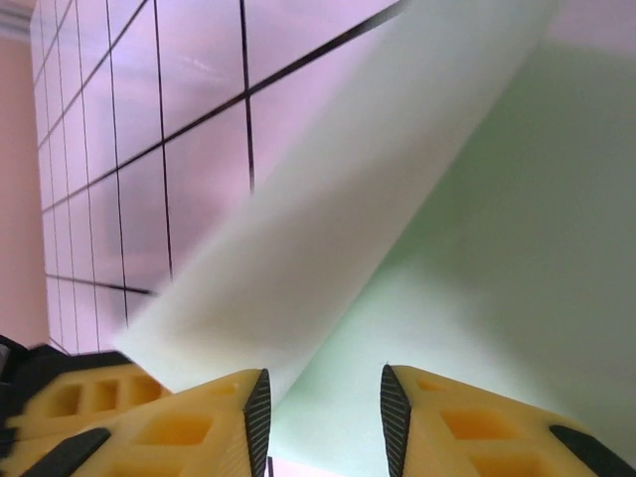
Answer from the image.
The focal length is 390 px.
Looking at the surface at <606, 438> and the surface at <79, 182>, the camera sits closer to the surface at <606, 438>.
The camera sees the surface at <129, 362> at a depth of 5.3 inches.
The distance from the camera to the surface at <429, 376> is 3.2 inches.
From the lens, the surface at <105, 116> is about 13.5 inches away.
Looking through the camera, the surface at <500, 153> is about 3.9 inches away.
As far as I can tell, the surface at <31, 414> is 4.7 inches from the camera.
